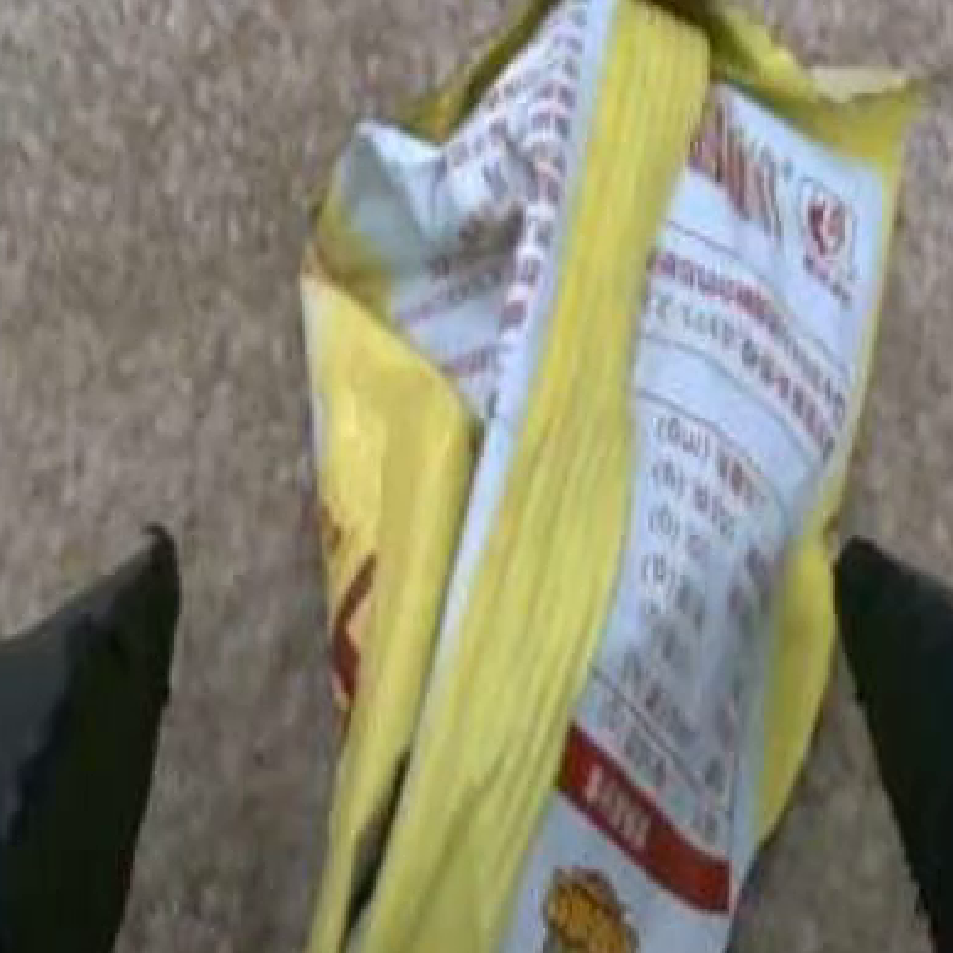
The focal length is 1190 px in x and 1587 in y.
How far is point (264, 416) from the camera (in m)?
0.145
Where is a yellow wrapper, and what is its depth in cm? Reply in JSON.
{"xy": [568, 657], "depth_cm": 10.4}
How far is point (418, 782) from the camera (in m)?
0.098
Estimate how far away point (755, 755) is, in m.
0.123
